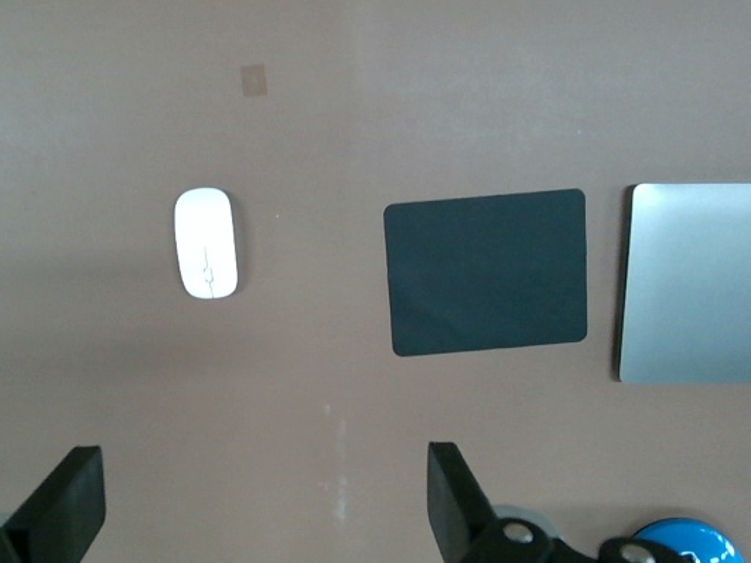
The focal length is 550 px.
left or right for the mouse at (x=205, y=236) left
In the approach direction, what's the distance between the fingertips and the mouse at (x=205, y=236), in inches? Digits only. 15.7
